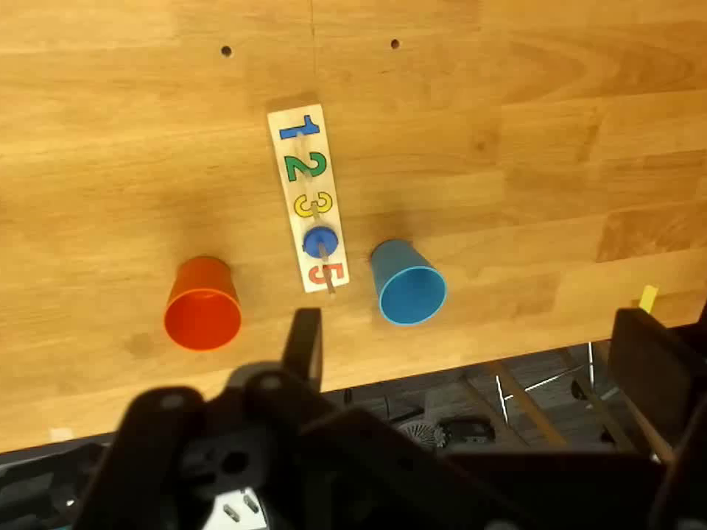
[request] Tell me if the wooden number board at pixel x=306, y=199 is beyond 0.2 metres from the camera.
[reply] yes
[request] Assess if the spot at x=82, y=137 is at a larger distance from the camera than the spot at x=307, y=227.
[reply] no
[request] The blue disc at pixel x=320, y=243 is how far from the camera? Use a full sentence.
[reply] The range from the camera to the blue disc at pixel x=320, y=243 is 0.599 metres.
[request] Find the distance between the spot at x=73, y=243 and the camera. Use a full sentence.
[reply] The camera is separated from the spot at x=73, y=243 by 0.558 metres.
